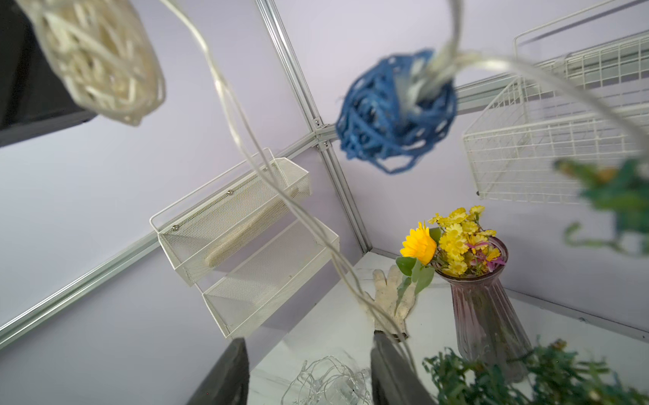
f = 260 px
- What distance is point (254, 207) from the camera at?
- 64.6 cm
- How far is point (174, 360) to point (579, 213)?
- 82.1 cm
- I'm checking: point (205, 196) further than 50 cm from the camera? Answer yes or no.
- yes
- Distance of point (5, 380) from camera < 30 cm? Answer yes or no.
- no
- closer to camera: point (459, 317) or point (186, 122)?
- point (459, 317)
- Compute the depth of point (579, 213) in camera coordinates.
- 41.6 cm
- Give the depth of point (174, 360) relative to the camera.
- 57.6 cm
